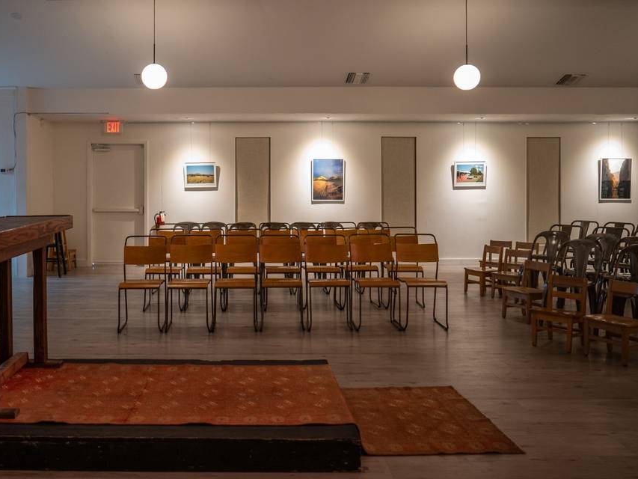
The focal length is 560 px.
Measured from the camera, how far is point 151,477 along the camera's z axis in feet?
9.54

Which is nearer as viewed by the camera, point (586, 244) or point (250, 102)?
point (586, 244)

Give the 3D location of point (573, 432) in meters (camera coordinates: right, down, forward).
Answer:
(1.57, 1.20, 3.50)

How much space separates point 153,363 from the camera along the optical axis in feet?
14.1

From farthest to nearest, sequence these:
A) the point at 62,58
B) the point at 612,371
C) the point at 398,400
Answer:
the point at 62,58
the point at 612,371
the point at 398,400

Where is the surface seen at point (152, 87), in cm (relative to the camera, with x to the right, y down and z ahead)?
(-229, -210, 767)

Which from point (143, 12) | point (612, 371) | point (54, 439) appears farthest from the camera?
point (143, 12)

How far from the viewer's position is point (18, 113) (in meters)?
11.0

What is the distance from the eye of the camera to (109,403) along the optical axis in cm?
343

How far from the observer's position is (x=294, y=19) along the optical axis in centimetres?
872

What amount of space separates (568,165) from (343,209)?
5.23 meters

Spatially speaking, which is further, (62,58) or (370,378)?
(62,58)

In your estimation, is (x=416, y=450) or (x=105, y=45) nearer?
(x=416, y=450)

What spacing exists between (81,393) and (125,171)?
9.64 m

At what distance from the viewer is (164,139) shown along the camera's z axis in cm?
1242

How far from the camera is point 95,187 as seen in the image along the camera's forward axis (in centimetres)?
1244

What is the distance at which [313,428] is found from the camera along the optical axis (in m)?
3.13

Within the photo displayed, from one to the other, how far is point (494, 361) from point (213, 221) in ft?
24.5

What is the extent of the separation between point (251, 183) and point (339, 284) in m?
6.59

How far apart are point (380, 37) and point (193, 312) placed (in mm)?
5487

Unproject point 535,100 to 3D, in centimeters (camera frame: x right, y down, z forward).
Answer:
(449, -288, 1174)

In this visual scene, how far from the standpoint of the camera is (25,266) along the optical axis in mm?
11037

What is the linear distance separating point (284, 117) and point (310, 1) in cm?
393
